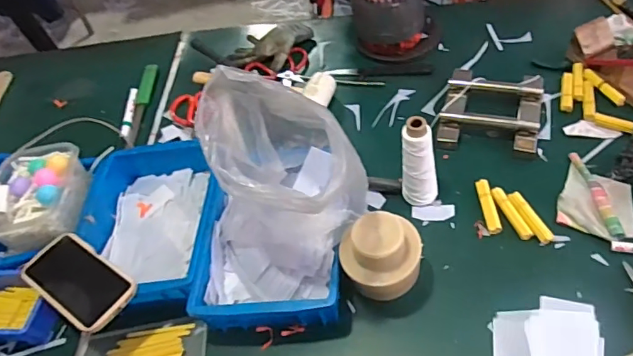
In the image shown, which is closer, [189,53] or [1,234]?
[1,234]

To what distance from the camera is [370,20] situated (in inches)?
40.49

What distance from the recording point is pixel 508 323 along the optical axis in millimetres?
366

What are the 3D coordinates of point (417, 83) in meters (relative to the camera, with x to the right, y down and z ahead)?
(0.217, -0.200, 1.010)

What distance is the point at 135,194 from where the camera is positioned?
91.1 centimetres

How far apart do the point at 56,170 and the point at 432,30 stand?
2.549ft

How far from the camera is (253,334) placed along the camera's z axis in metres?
0.742

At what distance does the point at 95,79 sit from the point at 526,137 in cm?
95.1

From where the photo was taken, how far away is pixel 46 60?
123.3 centimetres

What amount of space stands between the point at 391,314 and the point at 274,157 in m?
0.289

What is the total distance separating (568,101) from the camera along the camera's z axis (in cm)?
87.4

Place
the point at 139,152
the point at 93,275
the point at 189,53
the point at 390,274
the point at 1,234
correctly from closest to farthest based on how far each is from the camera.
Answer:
the point at 390,274
the point at 93,275
the point at 1,234
the point at 139,152
the point at 189,53

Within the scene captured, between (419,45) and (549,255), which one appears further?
(419,45)

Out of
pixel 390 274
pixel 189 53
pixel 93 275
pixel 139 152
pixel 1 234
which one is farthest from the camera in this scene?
pixel 189 53

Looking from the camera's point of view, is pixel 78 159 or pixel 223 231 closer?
pixel 223 231

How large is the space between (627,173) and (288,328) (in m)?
0.603

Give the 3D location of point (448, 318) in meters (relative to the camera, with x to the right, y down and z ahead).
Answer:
(0.194, 0.204, 0.695)

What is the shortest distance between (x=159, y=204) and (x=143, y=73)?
16.06 inches

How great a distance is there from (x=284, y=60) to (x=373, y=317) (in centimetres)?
61.7

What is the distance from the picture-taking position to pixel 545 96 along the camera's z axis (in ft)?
2.961

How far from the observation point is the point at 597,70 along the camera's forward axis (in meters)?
0.887

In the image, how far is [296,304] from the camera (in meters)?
0.664

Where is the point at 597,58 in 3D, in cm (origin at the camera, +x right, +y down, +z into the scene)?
(58.4, -24.9, 93.1)
